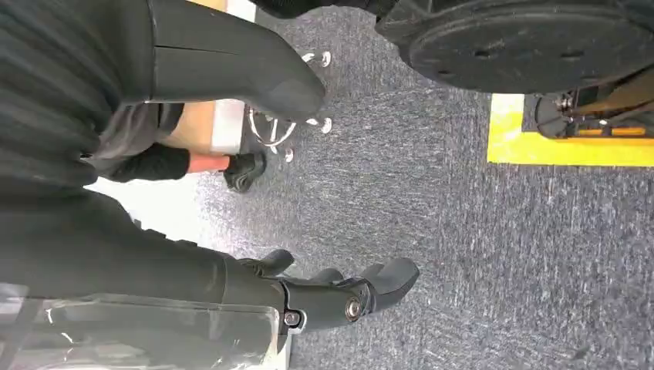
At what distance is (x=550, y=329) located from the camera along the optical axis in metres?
0.626

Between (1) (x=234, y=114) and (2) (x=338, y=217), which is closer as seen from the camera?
(2) (x=338, y=217)

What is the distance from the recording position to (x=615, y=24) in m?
0.115

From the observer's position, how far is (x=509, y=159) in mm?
690

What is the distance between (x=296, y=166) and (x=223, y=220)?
639 mm

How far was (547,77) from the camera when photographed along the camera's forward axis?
166mm

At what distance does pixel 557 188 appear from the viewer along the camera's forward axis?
62.4 cm

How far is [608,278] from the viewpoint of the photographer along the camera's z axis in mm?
565

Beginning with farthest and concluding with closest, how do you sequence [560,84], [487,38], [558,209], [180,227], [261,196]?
[180,227]
[261,196]
[558,209]
[560,84]
[487,38]

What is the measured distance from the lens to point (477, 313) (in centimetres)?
72.8

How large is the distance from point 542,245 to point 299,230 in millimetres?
766

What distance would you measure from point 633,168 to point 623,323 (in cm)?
25.8

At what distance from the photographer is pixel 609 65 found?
14.3 centimetres

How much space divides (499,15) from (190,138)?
4.997ft

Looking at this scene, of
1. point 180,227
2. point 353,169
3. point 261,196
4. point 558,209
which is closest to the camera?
point 558,209

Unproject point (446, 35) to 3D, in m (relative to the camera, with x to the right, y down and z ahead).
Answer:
(0.050, -0.064, 0.139)

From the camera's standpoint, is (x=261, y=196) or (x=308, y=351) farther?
(x=261, y=196)

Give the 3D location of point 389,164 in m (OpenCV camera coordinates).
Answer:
(0.172, -0.063, 0.915)

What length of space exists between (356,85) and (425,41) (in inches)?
35.46

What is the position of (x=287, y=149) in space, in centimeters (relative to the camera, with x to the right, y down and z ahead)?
(-15.1, -14.4, 127.7)

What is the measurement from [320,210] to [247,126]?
24.83 inches

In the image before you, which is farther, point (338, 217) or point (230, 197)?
point (230, 197)

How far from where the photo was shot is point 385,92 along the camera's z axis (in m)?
0.933
